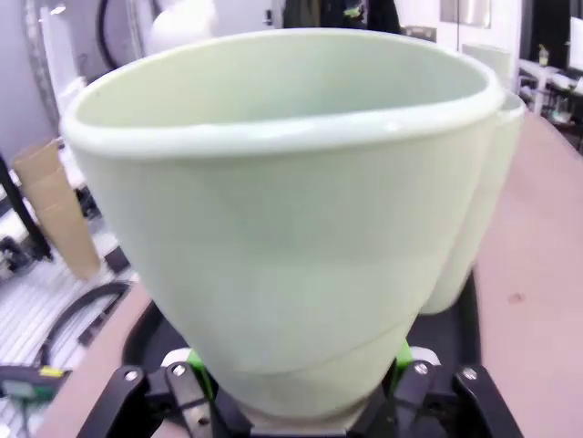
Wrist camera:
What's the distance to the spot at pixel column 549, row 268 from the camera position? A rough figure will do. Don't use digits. Twenty-six centimetres.
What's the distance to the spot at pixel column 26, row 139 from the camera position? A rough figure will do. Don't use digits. Two hundred twenty-one centimetres.
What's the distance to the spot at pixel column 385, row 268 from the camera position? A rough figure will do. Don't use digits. Seven centimetres.
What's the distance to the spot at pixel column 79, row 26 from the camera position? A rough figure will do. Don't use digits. Two hundred thirty-seven centimetres.
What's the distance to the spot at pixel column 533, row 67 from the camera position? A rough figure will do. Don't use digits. Two hundred ten centimetres.
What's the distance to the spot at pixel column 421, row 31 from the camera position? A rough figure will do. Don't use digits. Two hundred ninety-nine centimetres.
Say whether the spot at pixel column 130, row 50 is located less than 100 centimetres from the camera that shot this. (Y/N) N.
